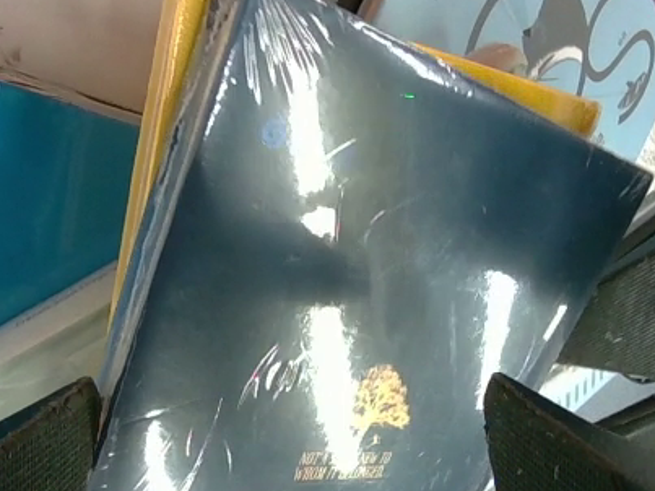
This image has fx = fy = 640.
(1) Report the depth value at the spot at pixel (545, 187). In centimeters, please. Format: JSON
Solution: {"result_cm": 17.3}
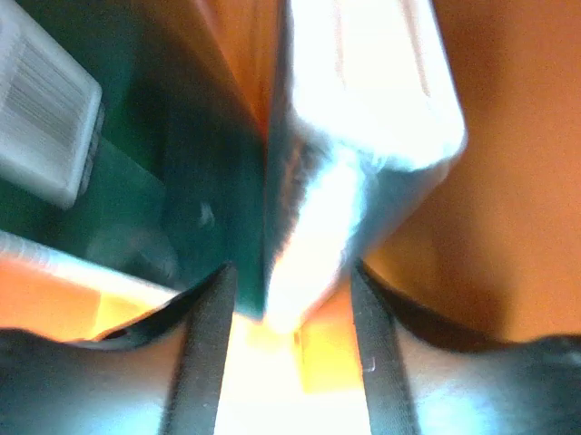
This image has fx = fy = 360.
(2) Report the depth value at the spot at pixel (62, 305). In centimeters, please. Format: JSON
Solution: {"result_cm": 23.1}
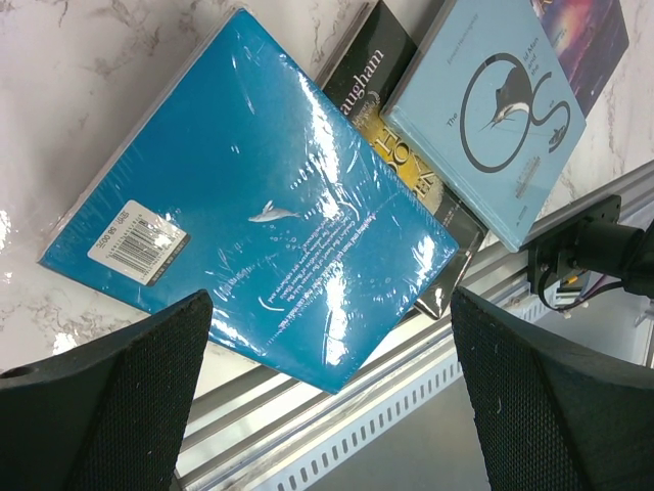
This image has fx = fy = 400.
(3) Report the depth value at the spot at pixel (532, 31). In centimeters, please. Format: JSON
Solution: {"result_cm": 31.4}
